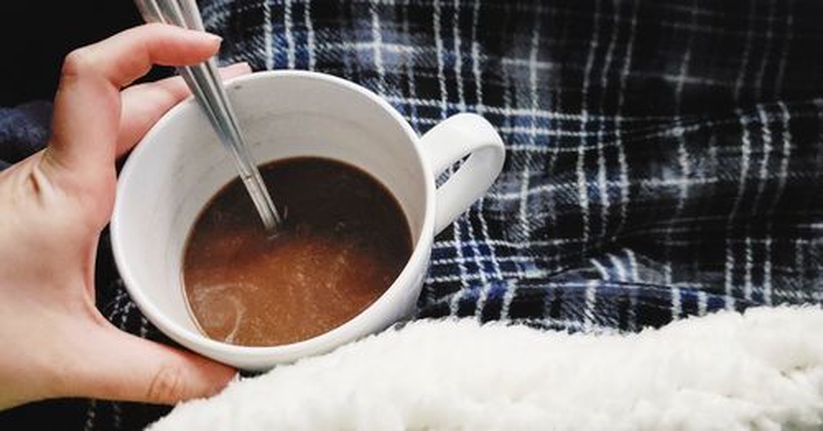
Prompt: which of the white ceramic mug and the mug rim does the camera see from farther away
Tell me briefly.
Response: The white ceramic mug, I'd say.

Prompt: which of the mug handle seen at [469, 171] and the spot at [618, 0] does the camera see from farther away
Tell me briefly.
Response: The spot at [618, 0], I'd say.

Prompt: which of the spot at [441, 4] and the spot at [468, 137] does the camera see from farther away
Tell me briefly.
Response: The spot at [441, 4], I'd say.

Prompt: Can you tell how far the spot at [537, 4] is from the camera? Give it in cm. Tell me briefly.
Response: Depth: 45.9 cm.

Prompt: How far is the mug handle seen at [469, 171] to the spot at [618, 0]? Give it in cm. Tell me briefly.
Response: Looks like 11.2 cm.

